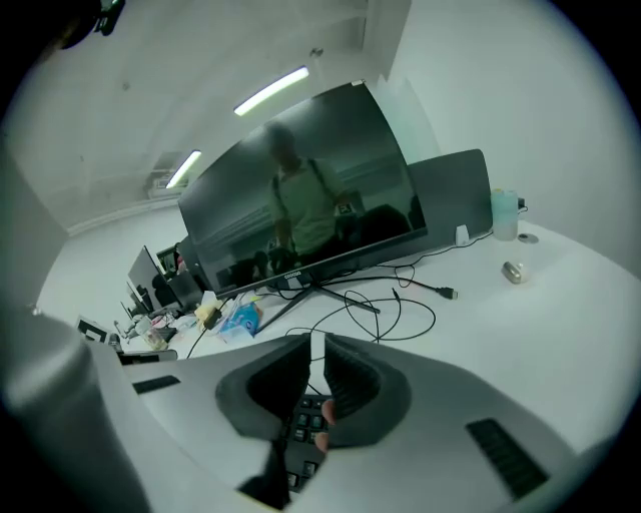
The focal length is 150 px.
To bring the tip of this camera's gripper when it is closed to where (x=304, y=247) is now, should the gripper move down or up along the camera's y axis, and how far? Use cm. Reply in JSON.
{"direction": "up", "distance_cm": 7.6}

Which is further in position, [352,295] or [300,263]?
[352,295]

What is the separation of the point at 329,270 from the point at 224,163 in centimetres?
40.6

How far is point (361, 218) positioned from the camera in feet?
0.92

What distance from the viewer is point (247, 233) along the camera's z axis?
1.109ft

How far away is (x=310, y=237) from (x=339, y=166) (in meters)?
0.15

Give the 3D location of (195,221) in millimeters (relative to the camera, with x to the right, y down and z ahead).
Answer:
(-364, -108, 364)

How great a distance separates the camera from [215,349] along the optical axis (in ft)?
1.16

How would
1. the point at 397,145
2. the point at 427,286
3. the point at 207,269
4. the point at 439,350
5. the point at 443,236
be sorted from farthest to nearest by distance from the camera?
1. the point at 207,269
2. the point at 443,236
3. the point at 427,286
4. the point at 397,145
5. the point at 439,350

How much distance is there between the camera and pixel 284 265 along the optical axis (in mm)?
340

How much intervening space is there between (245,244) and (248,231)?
35mm

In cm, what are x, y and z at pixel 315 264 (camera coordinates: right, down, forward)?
(-0.9, 1.1, 32.5)

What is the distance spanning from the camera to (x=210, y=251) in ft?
1.24

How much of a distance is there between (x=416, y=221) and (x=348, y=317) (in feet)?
0.78

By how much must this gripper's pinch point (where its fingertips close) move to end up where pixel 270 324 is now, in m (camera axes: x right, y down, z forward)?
(-0.127, 0.126, 0.278)

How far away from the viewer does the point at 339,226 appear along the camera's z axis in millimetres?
294

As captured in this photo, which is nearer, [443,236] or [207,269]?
[443,236]

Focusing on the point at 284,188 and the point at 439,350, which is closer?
the point at 439,350

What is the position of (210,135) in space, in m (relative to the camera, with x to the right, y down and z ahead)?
(-2.309, -2.606, 2.241)

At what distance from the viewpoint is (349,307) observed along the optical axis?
32.9cm

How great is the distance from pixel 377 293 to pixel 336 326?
123 mm

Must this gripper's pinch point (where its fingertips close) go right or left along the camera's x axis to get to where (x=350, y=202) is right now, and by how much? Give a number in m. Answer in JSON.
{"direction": "right", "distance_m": 0.065}

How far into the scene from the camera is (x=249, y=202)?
315 mm

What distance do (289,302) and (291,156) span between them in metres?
0.39

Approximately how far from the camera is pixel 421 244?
36.8cm

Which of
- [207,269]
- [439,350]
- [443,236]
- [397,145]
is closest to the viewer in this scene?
[439,350]

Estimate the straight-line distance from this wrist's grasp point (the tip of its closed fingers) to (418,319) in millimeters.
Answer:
219
